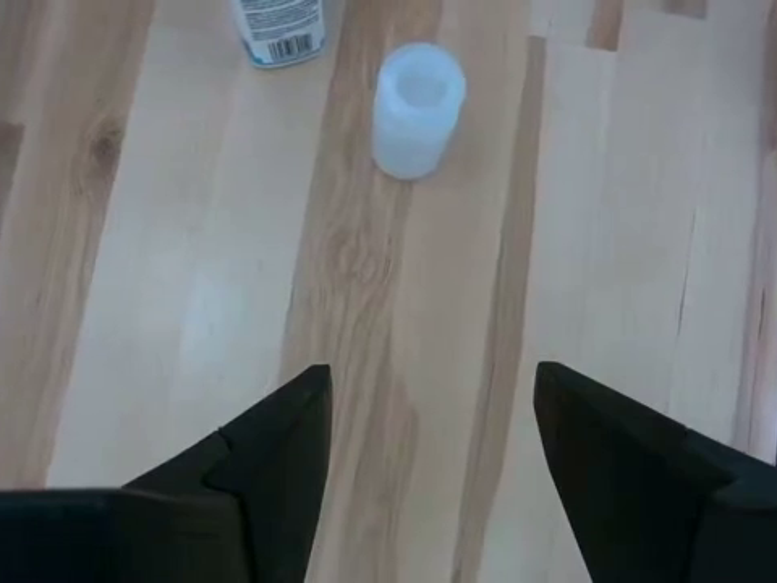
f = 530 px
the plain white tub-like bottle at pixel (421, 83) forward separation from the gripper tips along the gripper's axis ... 0.10 m
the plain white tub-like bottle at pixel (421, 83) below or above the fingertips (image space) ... Above
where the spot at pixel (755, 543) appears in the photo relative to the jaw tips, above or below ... Below
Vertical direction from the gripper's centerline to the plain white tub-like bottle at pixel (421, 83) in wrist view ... Up
